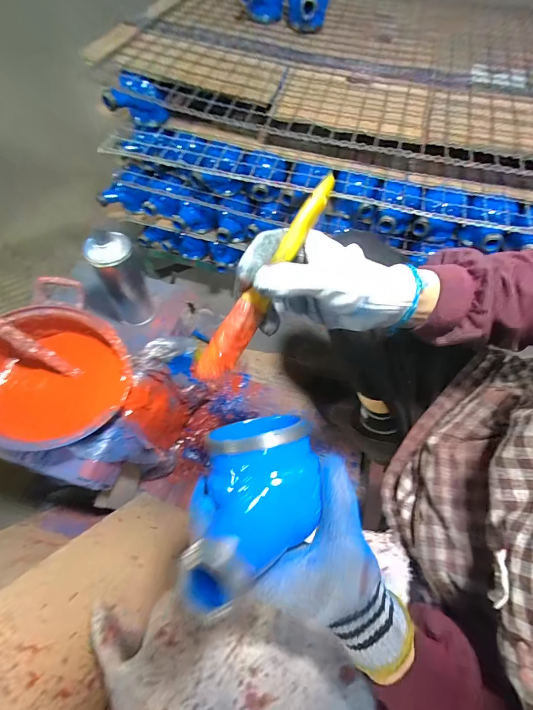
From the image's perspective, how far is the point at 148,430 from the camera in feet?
1.789

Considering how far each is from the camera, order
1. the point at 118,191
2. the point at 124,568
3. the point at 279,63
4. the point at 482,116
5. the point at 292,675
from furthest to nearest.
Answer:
the point at 118,191 > the point at 279,63 > the point at 482,116 > the point at 124,568 > the point at 292,675

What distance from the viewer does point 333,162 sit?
2.110ft

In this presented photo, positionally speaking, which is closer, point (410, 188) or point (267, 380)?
point (410, 188)

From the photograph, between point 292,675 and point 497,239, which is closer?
point 292,675

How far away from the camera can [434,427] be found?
426 mm

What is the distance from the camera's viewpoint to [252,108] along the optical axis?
0.554 m

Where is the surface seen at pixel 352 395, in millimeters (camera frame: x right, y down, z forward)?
(202, 94, 751)

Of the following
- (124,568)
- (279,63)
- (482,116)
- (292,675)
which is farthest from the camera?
(279,63)

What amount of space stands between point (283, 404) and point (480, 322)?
54.3 centimetres

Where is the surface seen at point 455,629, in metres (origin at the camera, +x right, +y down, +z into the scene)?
(0.148, 0.215, 0.252)

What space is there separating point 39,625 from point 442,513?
45.2 cm

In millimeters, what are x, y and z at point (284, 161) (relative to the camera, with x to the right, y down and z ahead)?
(36, -381, 634)

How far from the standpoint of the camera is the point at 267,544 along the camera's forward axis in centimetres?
20.0

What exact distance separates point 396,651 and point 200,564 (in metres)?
0.167

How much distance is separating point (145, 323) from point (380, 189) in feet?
1.661

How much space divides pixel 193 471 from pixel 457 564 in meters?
0.532

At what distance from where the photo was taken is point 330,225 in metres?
0.689

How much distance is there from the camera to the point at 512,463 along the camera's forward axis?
25.5cm

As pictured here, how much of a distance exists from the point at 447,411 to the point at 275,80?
0.647 metres

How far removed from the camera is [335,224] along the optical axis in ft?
2.273

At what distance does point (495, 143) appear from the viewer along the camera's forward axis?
525 mm

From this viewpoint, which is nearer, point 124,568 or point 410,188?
point 124,568
